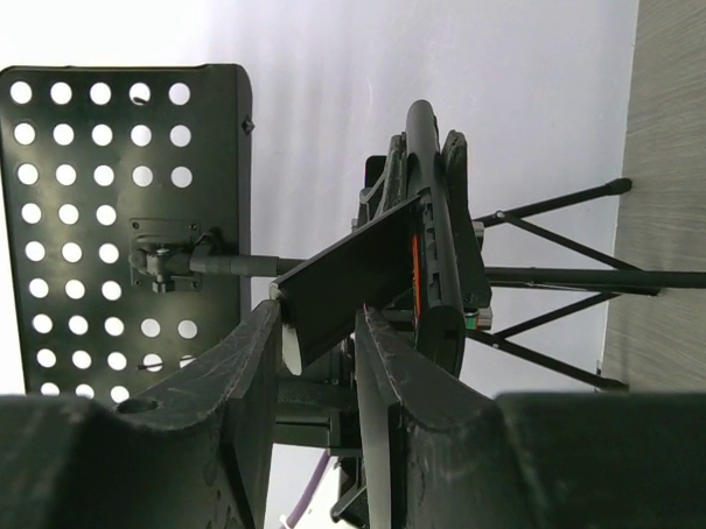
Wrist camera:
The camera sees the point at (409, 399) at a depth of 3.2 inches.
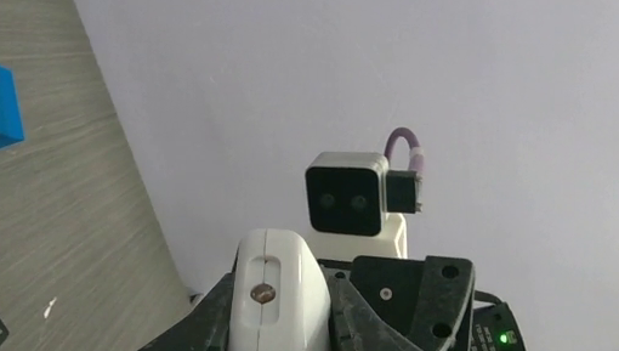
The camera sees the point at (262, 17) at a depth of 27.5 inches.
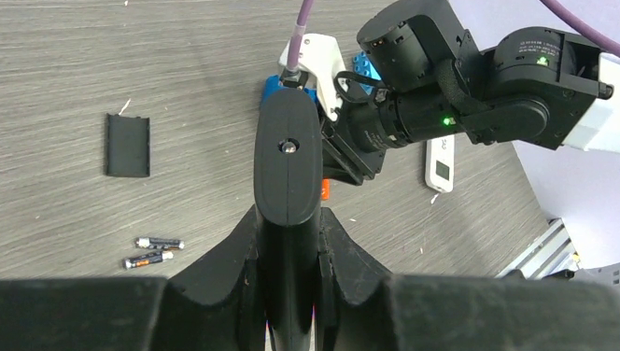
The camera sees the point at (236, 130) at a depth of 18.0 inches.
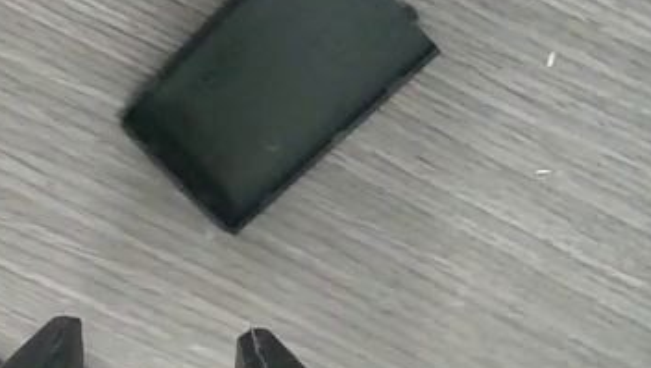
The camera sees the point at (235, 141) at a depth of 7.5 inches.
